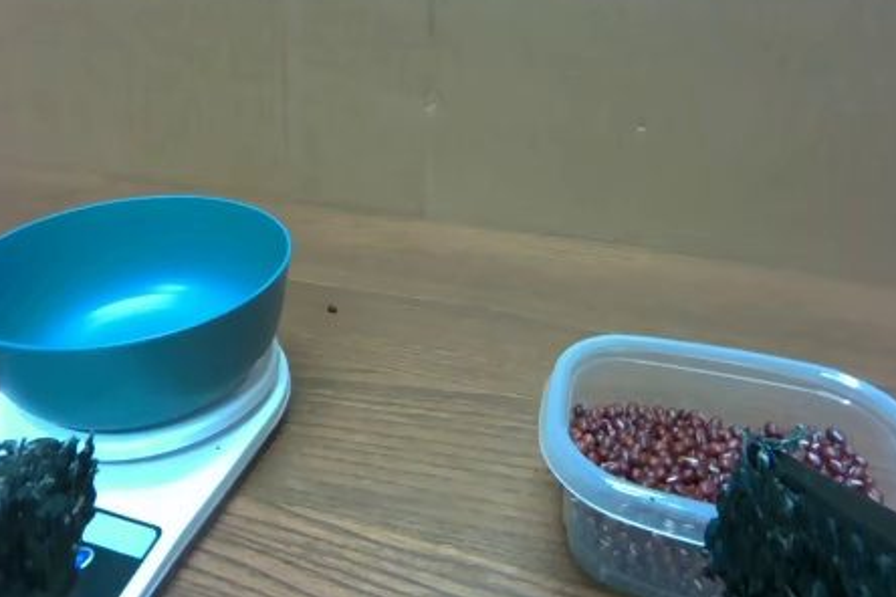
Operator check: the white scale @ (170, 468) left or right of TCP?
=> Left.
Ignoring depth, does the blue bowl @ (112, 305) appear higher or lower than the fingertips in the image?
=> Higher.
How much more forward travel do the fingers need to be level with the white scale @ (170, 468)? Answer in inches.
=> 6.5in.
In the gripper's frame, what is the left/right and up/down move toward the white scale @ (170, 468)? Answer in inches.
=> Left by 4.6in, then down by 6.3in.
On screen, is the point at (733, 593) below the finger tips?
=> Yes.
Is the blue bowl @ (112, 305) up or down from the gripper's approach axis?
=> Down.
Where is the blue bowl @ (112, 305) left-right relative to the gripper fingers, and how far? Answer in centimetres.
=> Left by 18.6cm.
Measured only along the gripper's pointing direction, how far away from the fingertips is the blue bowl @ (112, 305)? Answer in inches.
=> 10.7in.
